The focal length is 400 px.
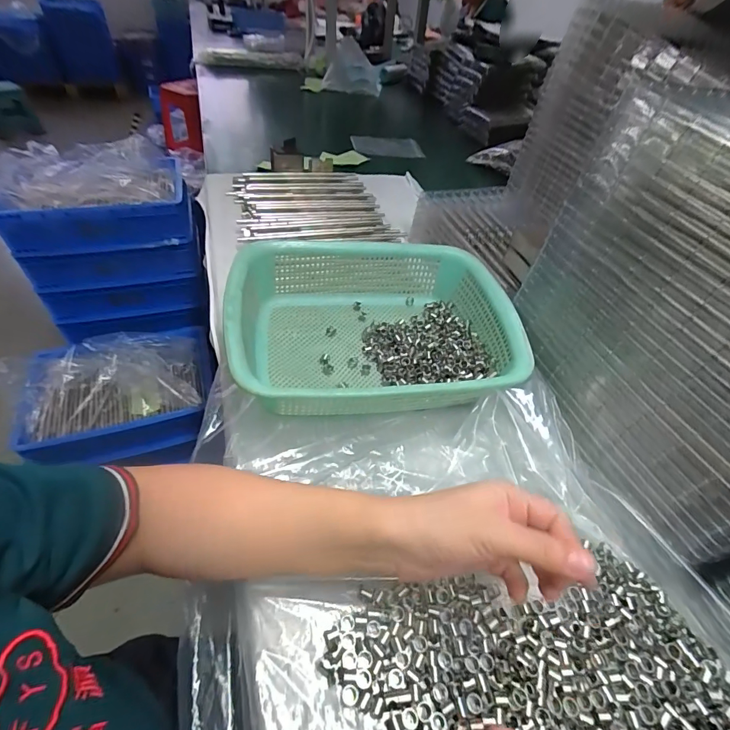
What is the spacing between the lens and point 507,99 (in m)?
1.17

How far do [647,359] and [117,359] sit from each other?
1.06m

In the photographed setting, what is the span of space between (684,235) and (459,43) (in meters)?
1.29

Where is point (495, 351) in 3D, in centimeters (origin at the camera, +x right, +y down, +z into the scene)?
(14.5, -1.4, 44.0)

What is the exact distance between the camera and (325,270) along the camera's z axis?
0.49m

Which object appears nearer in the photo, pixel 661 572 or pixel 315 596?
pixel 315 596

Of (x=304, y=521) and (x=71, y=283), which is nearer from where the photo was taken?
(x=304, y=521)

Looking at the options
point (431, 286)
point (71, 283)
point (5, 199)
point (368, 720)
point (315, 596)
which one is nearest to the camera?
point (368, 720)

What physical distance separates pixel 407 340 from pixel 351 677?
0.32 metres

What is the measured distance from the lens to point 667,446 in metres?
0.31

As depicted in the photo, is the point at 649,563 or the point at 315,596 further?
the point at 649,563

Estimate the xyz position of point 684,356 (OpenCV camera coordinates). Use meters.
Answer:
(0.230, -0.006, 0.286)

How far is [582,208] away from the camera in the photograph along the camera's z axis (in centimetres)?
34.6

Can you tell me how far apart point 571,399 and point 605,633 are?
0.631 ft

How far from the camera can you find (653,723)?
0.26 meters

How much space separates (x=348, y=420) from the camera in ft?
1.32

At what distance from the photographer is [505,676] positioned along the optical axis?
0.863ft

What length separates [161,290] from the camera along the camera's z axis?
110.6 cm

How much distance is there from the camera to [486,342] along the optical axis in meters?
0.46

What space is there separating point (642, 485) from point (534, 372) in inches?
5.05

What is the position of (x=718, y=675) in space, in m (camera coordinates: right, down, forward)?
(0.242, 0.213, 0.272)

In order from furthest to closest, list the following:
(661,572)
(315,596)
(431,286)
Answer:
(431,286) > (661,572) > (315,596)

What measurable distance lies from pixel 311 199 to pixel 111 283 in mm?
688
